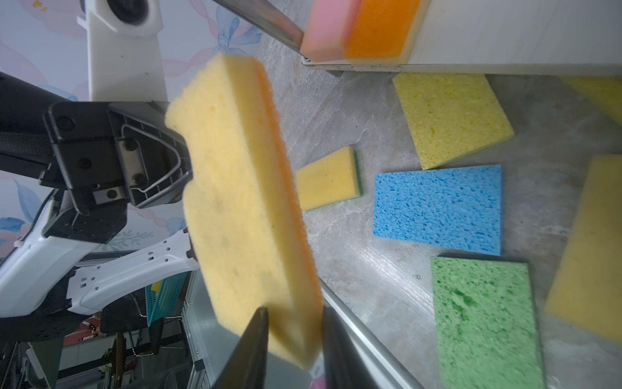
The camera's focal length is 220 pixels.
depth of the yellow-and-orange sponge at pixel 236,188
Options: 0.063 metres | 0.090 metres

0.090 metres

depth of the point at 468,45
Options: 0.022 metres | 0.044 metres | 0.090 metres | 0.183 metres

0.183 metres

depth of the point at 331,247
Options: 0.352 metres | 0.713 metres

0.352 metres

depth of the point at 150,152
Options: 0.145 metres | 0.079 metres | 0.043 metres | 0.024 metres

0.145 metres

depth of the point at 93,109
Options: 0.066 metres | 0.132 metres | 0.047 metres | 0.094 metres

0.132 metres

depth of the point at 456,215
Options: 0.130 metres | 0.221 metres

0.221 metres

